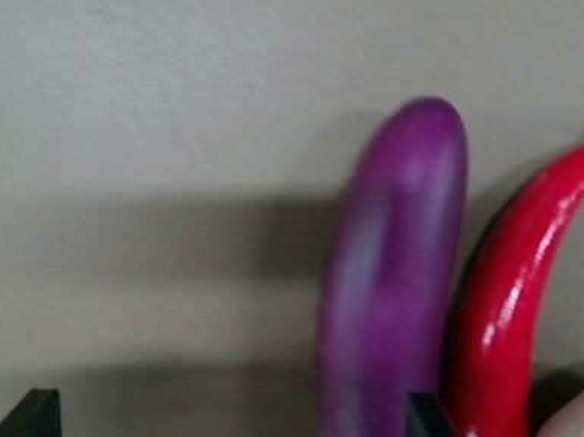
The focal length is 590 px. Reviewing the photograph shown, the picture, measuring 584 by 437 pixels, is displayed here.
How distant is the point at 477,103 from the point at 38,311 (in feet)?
0.563

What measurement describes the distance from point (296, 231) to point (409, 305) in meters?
0.050

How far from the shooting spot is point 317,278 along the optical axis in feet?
0.695

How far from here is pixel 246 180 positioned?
0.204 meters

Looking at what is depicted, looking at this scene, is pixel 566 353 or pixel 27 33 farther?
pixel 566 353

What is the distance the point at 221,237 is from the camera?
20.6 cm

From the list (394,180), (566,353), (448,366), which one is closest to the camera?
(394,180)

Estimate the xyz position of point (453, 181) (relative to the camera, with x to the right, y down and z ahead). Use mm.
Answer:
(49, -11, 180)

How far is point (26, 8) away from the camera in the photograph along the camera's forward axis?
0.189 m

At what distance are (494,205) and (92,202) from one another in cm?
14.3

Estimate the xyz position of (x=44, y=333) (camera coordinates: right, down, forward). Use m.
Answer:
(-0.086, 0.040, 0.203)

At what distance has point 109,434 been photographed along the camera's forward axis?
0.210m

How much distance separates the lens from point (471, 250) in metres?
0.216

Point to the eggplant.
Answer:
(388, 326)

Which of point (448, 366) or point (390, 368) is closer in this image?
point (390, 368)

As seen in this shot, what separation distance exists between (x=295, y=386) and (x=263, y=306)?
0.105 ft

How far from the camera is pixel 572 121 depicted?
21.5cm

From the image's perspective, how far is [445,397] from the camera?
0.203 metres
